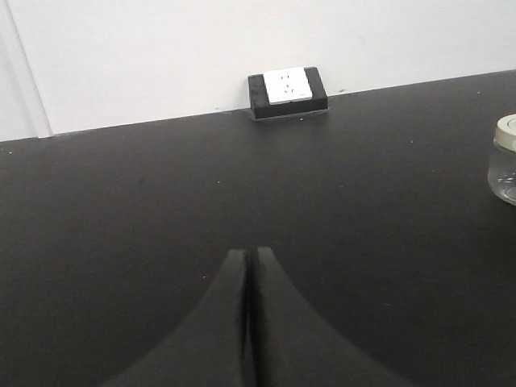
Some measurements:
Question: What's the actual width across the wall socket in centimetres?
Answer: 8.6cm

Question: What's the camera depth reading for the jar in centimetres?
Answer: 40.9cm

